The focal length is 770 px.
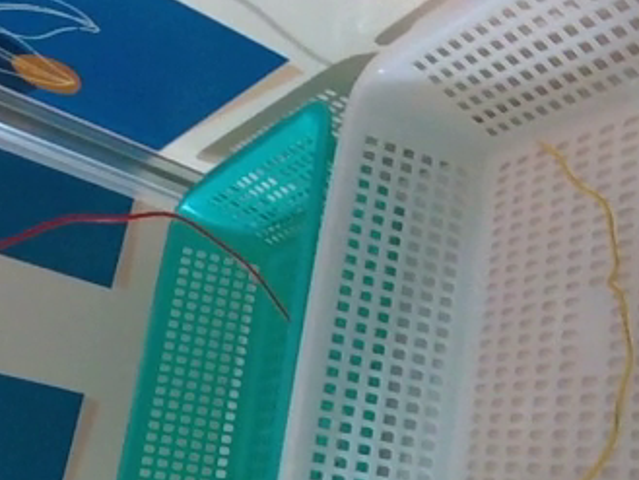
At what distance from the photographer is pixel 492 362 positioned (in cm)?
47.1

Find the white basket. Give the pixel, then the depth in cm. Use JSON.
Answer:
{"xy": [385, 321], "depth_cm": 48.6}

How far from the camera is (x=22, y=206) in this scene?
28.52 inches

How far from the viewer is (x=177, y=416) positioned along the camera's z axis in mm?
673

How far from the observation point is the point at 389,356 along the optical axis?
0.48 meters

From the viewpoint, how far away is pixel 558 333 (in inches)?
17.16

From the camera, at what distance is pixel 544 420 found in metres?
0.42

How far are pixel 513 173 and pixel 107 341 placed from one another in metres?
0.44

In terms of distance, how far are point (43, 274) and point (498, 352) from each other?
45.5cm

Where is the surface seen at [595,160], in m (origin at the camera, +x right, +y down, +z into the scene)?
(0.161, -0.046, 0.459)

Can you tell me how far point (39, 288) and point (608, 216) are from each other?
0.52 metres

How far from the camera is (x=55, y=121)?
0.73m

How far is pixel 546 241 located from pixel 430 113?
0.12 m

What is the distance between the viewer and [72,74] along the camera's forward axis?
0.65m

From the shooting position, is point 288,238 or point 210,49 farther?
point 288,238

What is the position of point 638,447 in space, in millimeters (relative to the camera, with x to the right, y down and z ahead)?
(155, 102, 371)

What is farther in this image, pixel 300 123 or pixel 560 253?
pixel 300 123

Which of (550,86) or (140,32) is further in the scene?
(140,32)
